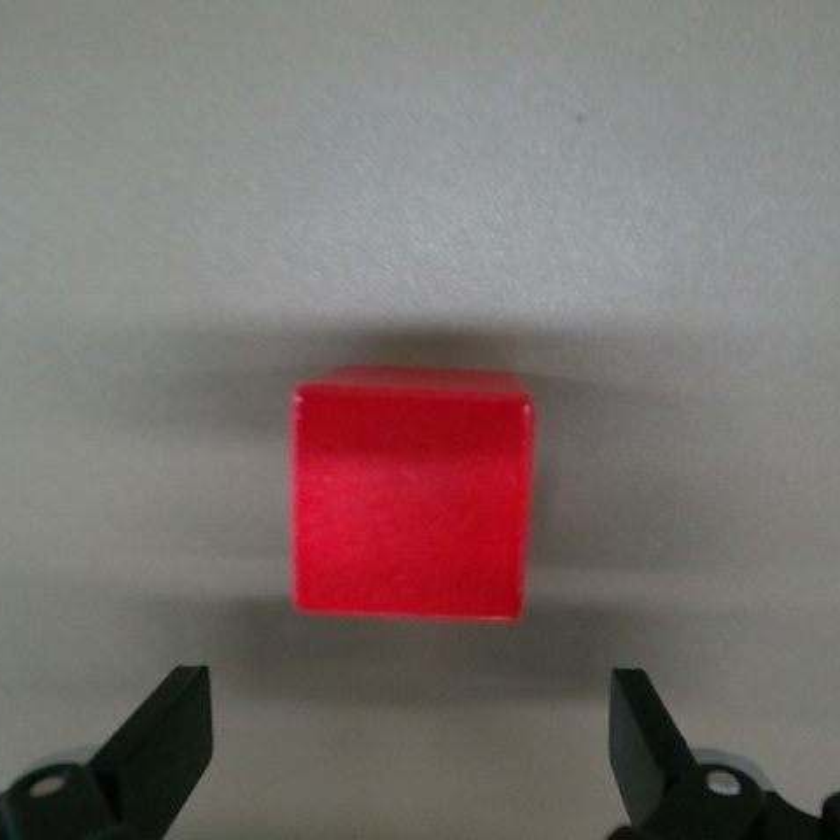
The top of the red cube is 4.6 centimeters above the work surface.
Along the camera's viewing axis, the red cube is 13.9 centimeters out.
